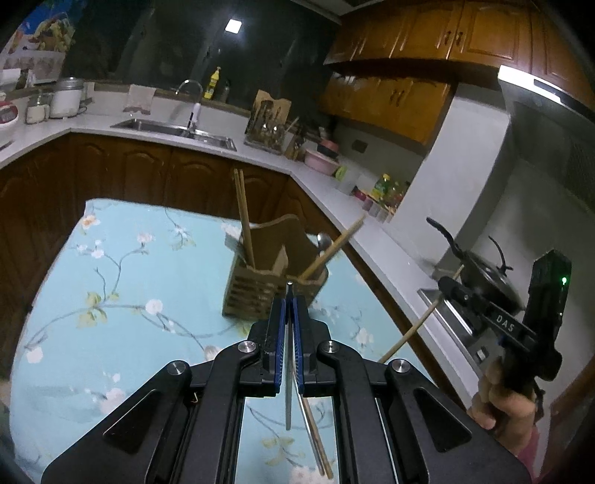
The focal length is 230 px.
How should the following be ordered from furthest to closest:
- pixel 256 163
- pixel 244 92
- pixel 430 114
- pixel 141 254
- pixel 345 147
pixel 345 147 > pixel 244 92 > pixel 256 163 > pixel 430 114 > pixel 141 254

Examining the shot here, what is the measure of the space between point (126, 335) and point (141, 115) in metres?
1.707

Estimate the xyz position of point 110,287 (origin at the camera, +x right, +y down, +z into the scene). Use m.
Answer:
(-0.303, 0.073, 0.305)

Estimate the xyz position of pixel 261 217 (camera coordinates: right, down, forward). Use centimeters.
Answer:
(-16.3, -17.6, 149.5)

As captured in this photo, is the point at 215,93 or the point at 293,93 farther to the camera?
the point at 293,93

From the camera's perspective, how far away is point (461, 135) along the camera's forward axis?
2.236 feet

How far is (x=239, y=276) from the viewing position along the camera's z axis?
13.21 inches

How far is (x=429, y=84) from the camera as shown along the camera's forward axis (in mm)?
759

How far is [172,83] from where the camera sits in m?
1.310

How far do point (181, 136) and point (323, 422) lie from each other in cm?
138.8

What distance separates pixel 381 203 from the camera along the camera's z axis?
112.4 centimetres

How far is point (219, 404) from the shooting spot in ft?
0.158

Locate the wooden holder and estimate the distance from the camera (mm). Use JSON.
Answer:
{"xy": [260, 287], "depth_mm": 353}

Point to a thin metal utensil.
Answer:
[288, 376]

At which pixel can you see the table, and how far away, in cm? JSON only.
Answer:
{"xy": [122, 283], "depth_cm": 32.5}

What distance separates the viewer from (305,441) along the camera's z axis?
23.1 centimetres

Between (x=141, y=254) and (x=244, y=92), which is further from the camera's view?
(x=244, y=92)

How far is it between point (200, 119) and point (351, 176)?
116.6 cm

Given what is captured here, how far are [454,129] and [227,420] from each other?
3.768 feet

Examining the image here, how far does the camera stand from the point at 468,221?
2.246 feet
